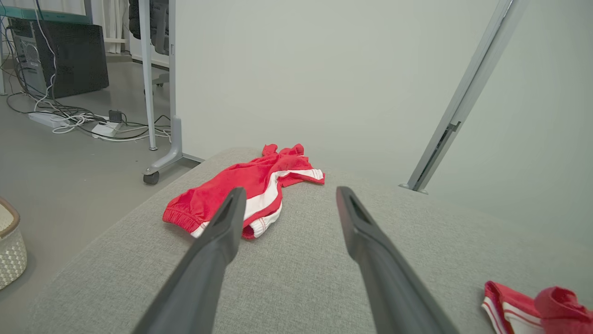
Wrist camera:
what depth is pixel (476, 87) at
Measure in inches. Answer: 25.8 in.
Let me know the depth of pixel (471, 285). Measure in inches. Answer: 10.9 in.
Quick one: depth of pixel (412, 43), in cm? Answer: 64.5 cm.
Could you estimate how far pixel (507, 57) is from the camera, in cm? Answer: 60.4 cm.
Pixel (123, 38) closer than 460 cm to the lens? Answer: Yes.
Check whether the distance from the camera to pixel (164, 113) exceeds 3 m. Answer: No.
